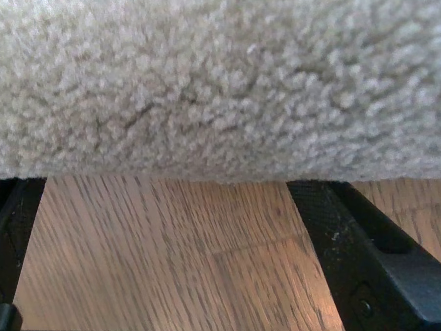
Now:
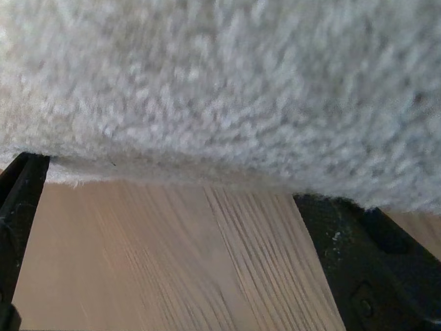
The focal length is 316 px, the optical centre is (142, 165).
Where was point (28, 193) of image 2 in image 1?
on the gripper
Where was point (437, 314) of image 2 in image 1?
on the gripper
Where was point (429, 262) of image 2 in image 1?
on the gripper
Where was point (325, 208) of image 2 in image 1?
on the gripper
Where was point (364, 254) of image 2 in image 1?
on the gripper
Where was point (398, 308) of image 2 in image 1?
on the gripper
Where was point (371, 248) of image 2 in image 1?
on the gripper
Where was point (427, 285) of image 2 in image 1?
on the gripper
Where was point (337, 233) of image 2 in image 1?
on the gripper
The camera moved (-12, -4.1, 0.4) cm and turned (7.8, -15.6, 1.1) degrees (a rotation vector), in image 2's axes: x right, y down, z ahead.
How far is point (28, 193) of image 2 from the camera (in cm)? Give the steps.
Same point in image 1: it moves with the camera, so can't triangulate
Depth by eye ≈ 9.4 cm
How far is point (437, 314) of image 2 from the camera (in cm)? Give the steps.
Same point in image 1: it moves with the camera, so can't triangulate
Depth by eye ≈ 5.8 cm
